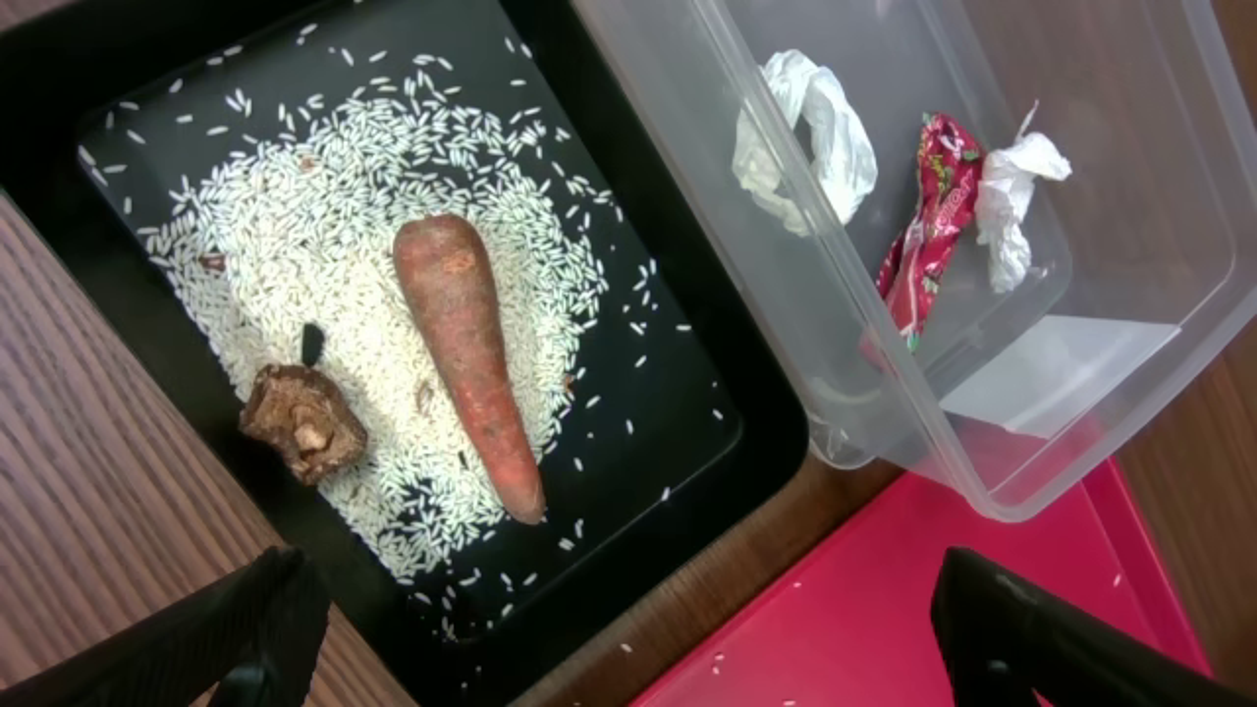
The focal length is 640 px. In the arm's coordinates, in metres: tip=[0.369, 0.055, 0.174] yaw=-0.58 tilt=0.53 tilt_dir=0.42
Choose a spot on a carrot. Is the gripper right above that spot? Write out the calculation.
Carrot: pixel (438, 246)
Going straight down, the gripper lands at: (503, 434)
Offset right in the image ≈ -0.025 m
Offset up in the image ≈ 0.069 m
Image right, in the arm's axes = (cos(yaw), sin(yaw)) = (cos(-0.58), sin(-0.58)) = (0.836, -0.548)
Image up, in the arm's axes = (-sin(yaw), cos(yaw)) = (0.548, 0.836)
Move = offset right · image right + offset up · image up = -0.025 · (0.836, -0.548) + 0.069 · (0.548, 0.836) = (0.017, 0.071) m
Goal = tip + move = (0.369, 0.055) + (0.017, 0.071) = (0.386, 0.126) m
Distance to move = √(0.017² + 0.071²) = 0.073 m
Lined up (within 0.02 m)? 0.073 ≥ 0.02, so no
